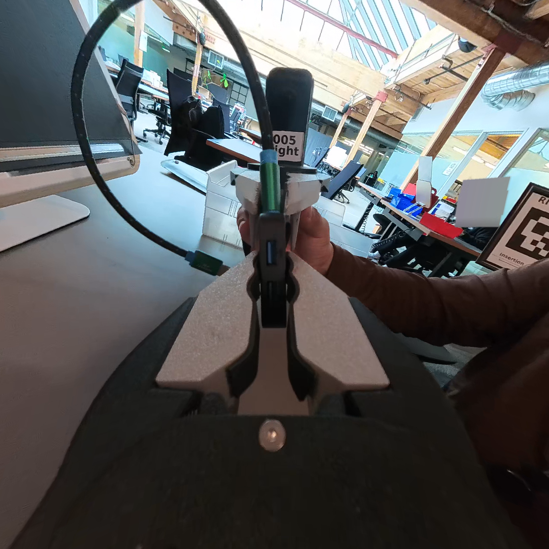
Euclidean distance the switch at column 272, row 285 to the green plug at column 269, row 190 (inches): 1.9
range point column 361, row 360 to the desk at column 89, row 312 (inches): 9.2
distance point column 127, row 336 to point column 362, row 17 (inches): 274.7
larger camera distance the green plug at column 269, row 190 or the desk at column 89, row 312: desk
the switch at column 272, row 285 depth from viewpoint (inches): 4.6
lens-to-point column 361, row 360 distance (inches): 2.7
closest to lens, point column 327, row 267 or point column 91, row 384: point column 91, row 384
